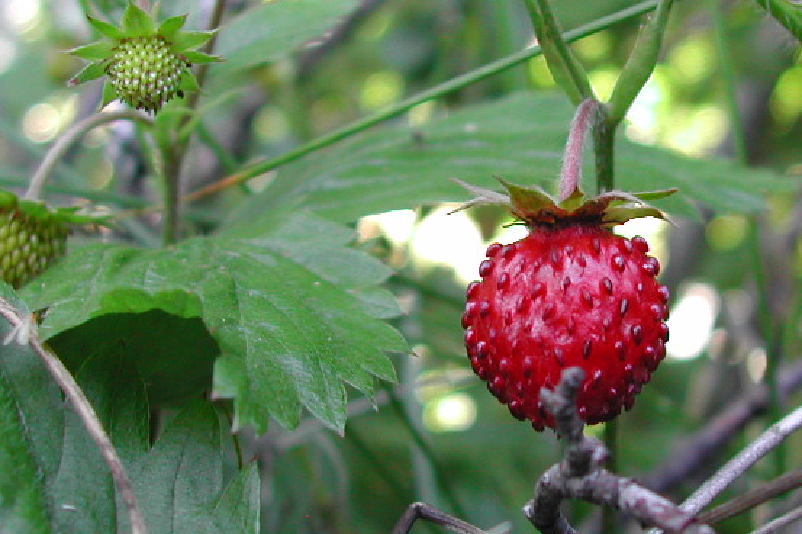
Q: The strawberry calyx at (569,205) — real length?
A: From one end to the other, the strawberry calyx at (569,205) is roughly 1.3 cm.
Q: The green leaf at (489,157) — real length?
A: From one end to the other, the green leaf at (489,157) is roughly 5.0 cm.
Q: From where this photo was taken, how far away is the strawberry calyx at (569,205)?
A: The depth of the strawberry calyx at (569,205) is 9.7 cm.
Q: What's the grasp width for the unripe green strawberry at (142,58)?
A: The physical width of the unripe green strawberry at (142,58) comes out to 1.0 cm.
Q: What's the distance to the wild strawberry at (567,306) from the camera position?
A: The camera is separated from the wild strawberry at (567,306) by 9.4 cm.
Q: Which is closer: the green leaf at (489,157), the unripe green strawberry at (142,58)?
A: Of the green leaf at (489,157) and the unripe green strawberry at (142,58), nearest the camera position is the unripe green strawberry.
